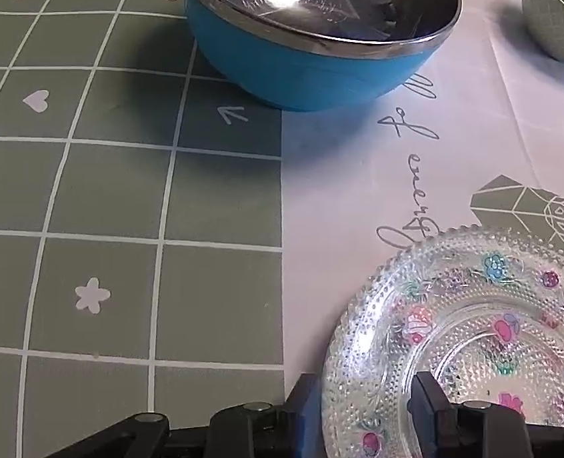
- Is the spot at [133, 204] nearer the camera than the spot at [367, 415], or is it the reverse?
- The spot at [367, 415]
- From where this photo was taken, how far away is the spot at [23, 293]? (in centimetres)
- Approximately 17.5 centimeters
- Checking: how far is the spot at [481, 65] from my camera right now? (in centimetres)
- Approximately 29.4 centimeters
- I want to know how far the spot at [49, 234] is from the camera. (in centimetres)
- Approximately 18.9 centimeters
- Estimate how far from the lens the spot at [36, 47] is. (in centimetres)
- Approximately 23.6 centimeters
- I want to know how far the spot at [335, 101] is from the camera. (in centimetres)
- Approximately 21.1 centimeters
